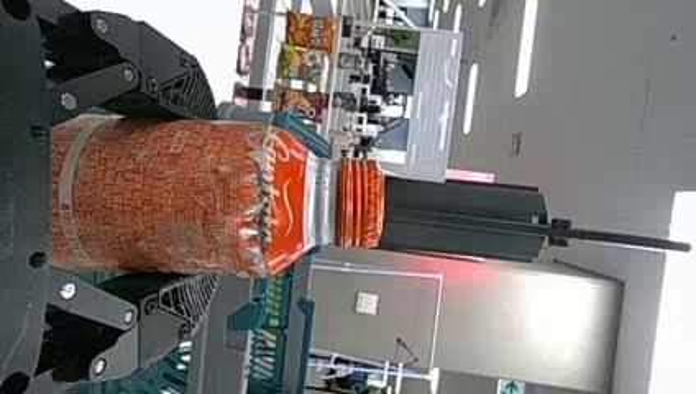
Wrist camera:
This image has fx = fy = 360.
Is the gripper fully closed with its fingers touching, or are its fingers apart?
Fingers apart, around an object
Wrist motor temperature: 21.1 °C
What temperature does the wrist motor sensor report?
The wrist motor sensor reports 21.1 °C.
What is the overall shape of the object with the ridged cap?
Roughly cylindrical, narrowing at the neck
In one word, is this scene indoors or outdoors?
Indoors
Which has the larger depth value, point 647,368 or the spot at 283,327?
Point 647,368.
How much farther into the scene does point 545,96 lie than point 601,250? Use feet.
3.9 ft.
